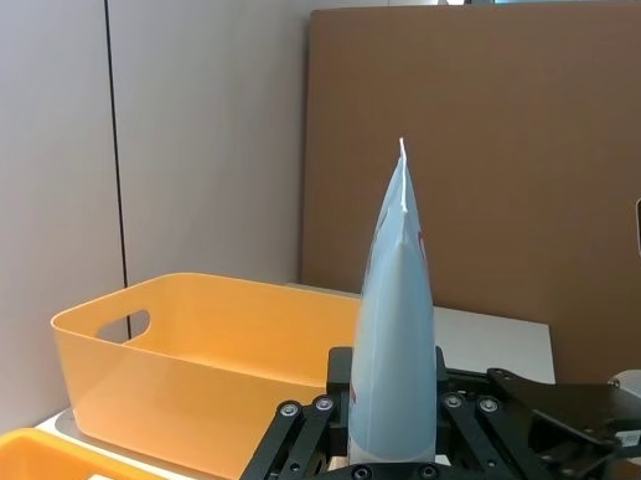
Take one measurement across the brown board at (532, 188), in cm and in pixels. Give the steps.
Physical size ≈ 50.8 cm
Edges: (532, 5), (532, 320)
Size in the image = 320 − 5 = 315 px
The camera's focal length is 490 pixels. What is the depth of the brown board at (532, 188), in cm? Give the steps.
Distance = focal length × physical size / size in the image = 490 × 50.8 / 315 = 79.0 cm
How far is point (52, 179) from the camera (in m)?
0.457
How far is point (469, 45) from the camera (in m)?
0.784
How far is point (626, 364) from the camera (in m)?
0.817
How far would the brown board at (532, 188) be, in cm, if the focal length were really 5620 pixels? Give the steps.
Distance = focal length × physical size / size in the image = 5620 × 50.8 / 315 = 906.3 cm
